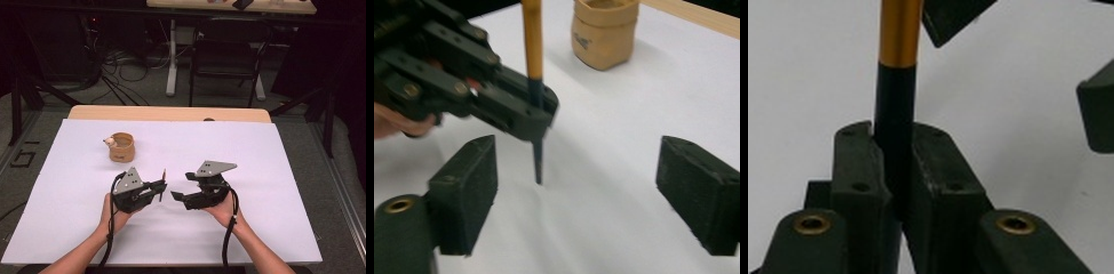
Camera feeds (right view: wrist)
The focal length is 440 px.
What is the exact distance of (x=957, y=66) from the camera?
1.106ft

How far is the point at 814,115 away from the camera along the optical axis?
0.269 metres

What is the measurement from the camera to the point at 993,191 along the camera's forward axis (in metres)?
0.237

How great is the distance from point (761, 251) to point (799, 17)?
253 mm

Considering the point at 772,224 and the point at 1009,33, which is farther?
the point at 1009,33

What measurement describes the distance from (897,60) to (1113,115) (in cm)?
4.9

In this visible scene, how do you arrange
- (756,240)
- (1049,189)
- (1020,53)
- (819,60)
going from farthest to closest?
(1020,53) > (819,60) > (1049,189) > (756,240)

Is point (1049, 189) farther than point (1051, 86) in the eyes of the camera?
No

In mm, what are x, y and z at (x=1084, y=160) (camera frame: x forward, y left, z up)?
(267, -87, -14)

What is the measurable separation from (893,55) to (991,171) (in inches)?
7.07

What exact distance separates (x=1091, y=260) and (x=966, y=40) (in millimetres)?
217

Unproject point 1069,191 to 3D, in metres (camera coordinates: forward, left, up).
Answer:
(0.245, -0.072, -0.029)

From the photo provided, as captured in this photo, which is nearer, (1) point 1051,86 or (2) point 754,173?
(2) point 754,173

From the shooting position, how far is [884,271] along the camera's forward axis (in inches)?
4.06

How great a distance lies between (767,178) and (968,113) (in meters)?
0.137

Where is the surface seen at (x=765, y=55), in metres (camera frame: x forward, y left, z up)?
(0.321, 0.127, 0.063)

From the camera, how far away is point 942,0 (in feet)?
0.509

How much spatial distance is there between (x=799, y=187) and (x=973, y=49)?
0.200 meters

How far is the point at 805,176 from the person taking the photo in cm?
22.6

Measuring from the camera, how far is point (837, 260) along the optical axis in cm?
6.3

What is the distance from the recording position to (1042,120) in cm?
29.3

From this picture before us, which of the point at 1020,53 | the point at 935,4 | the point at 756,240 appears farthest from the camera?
the point at 1020,53

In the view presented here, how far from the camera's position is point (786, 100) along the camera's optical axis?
0.277 m
